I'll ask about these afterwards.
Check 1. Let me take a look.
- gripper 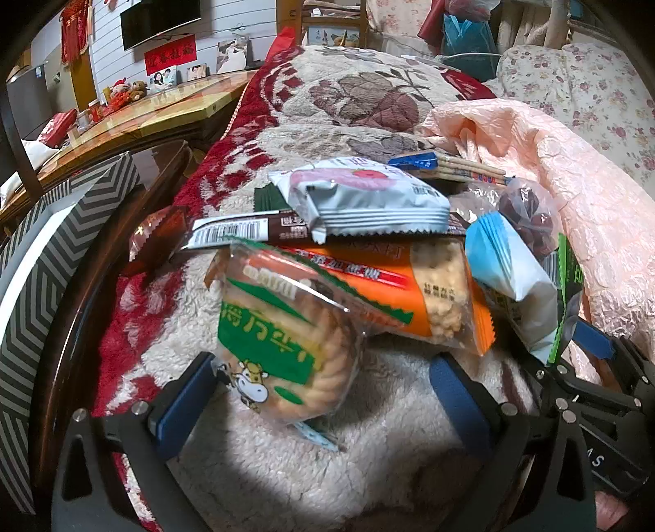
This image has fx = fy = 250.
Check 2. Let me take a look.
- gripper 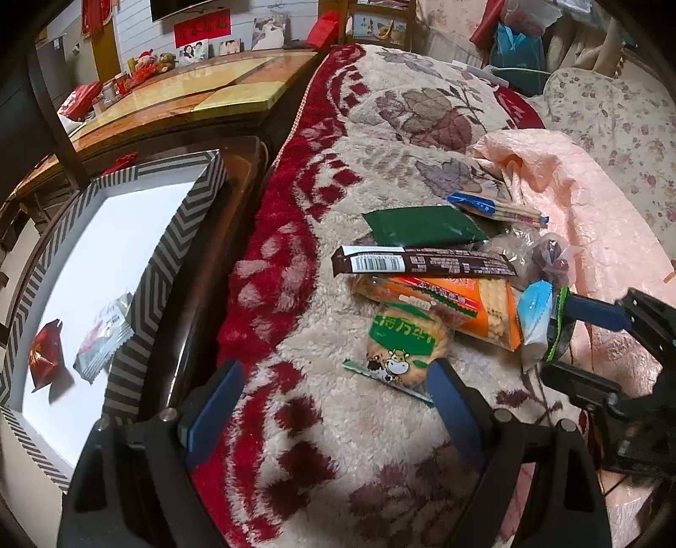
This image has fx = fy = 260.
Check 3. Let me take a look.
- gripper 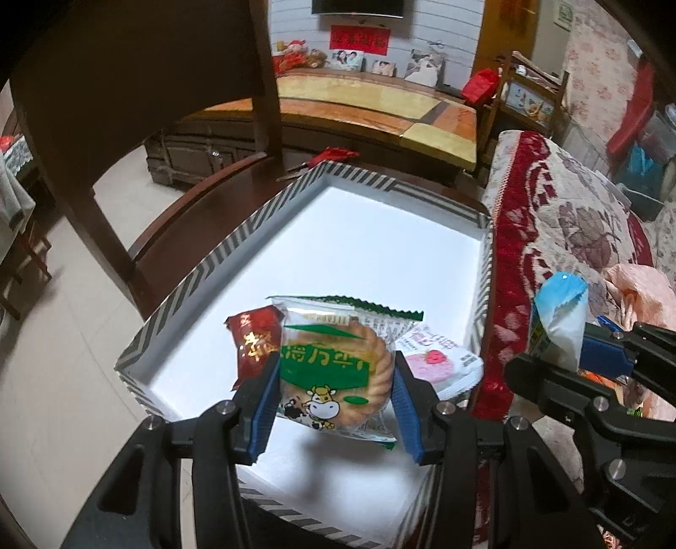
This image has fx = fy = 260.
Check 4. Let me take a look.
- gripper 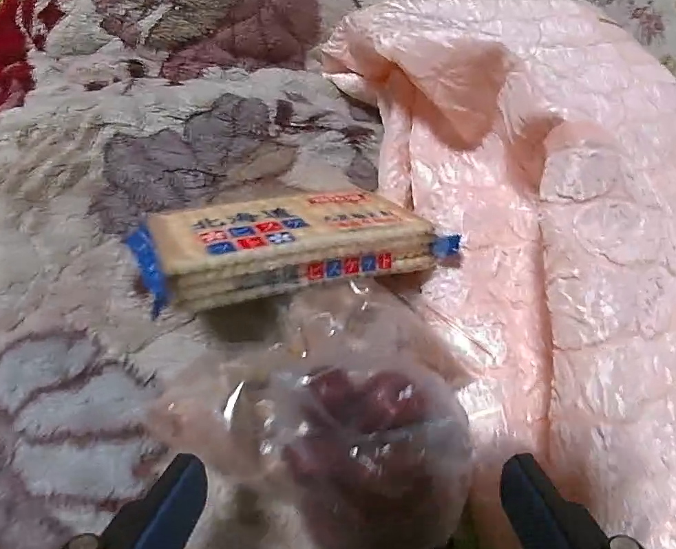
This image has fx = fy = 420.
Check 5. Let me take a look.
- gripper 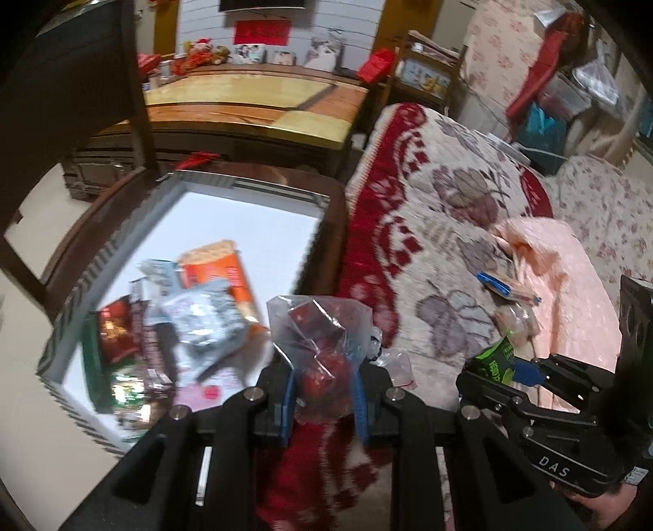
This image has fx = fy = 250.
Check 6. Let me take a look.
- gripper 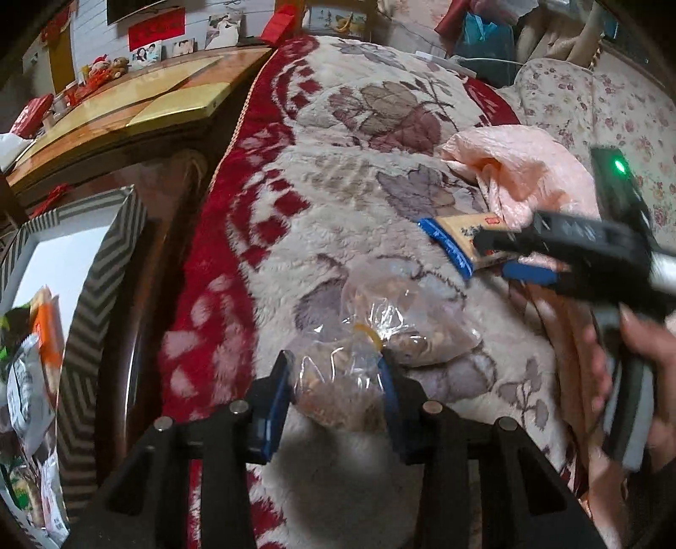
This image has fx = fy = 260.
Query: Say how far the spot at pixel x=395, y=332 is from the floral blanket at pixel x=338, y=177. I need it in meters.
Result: 0.181 m
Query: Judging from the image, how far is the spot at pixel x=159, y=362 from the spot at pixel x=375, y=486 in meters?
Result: 0.157 m
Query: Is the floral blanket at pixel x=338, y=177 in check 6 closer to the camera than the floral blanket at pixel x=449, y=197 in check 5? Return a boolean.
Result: true
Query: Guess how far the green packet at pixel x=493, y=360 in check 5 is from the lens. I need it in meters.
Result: 0.131 m
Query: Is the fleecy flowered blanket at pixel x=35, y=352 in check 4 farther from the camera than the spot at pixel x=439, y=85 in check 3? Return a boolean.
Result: false
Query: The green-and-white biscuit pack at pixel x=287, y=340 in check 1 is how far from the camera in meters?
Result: 0.074 m
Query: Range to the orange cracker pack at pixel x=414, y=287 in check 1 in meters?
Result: 0.085 m
